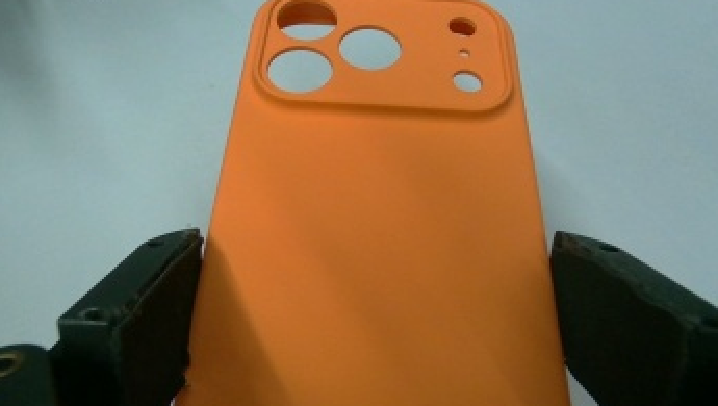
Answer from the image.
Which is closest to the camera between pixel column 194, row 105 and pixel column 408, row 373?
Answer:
Looks like pixel column 408, row 373.
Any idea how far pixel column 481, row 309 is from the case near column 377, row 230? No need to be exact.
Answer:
Roughly 23 mm in a straight line.
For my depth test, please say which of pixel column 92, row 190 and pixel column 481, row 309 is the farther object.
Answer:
My answer is pixel column 92, row 190.
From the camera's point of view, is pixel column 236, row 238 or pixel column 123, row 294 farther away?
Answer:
Pixel column 236, row 238, I'd say.
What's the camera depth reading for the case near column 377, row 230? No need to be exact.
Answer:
87 mm or so.
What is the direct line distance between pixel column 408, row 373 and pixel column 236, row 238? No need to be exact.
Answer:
Looks like 40 mm.
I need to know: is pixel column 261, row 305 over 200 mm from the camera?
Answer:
No.
